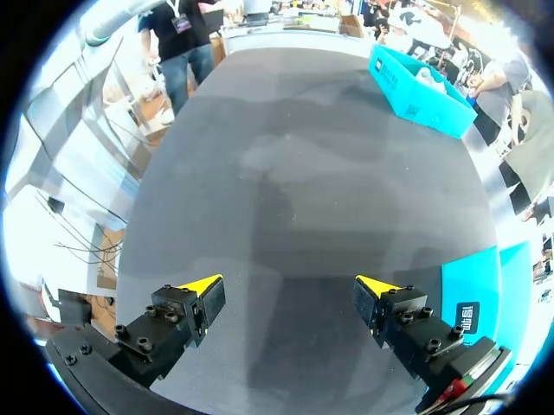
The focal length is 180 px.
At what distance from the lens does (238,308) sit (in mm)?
233

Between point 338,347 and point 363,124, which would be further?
point 363,124

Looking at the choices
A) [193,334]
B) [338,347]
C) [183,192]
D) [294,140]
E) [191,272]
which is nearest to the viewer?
[193,334]

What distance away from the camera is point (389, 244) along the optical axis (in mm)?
270

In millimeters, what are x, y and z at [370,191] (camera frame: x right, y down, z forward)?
(147, -39, 308)

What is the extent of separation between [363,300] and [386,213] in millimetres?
246

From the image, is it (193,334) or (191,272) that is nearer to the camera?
(193,334)

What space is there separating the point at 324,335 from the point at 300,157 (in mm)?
307

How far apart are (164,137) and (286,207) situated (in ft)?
1.284

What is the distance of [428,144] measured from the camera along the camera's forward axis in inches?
14.61

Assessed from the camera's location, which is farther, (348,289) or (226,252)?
(226,252)

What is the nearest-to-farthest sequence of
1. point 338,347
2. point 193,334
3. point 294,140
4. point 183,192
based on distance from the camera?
point 193,334
point 338,347
point 183,192
point 294,140

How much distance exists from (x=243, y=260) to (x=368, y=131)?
382 mm

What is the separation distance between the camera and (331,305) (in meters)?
0.236

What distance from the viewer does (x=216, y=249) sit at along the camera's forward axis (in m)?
0.266

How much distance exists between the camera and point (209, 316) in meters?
0.082

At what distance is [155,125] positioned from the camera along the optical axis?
4.548ft

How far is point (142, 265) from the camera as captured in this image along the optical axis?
0.247 metres

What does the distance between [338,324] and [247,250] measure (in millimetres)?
179

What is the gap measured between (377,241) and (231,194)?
0.260m

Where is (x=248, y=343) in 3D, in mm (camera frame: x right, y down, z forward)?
(-60, 192, 211)

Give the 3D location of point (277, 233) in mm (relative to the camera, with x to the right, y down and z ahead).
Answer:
(-19, 31, 278)

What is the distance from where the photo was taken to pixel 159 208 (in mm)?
293
